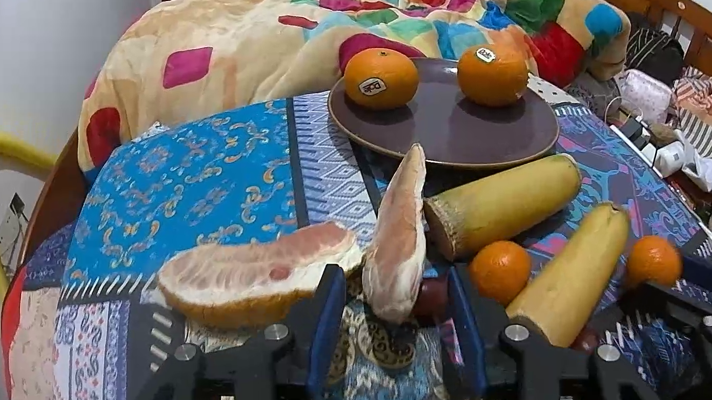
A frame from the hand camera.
> The dark brown plate near (x=458, y=131) from the orange near (x=381, y=79), distance?
A) 9.6 in
B) 5.3 in
C) 1.6 in
D) 2.9 in
D
> Does the orange near (x=381, y=79) measure less than 5.3 in from side to side?
A) No
B) Yes
B
> Give the depth of the orange near (x=381, y=79) relative to the camera.
A) 2.0 in
B) 18.8 in
C) 4.2 in
D) 8.9 in
D
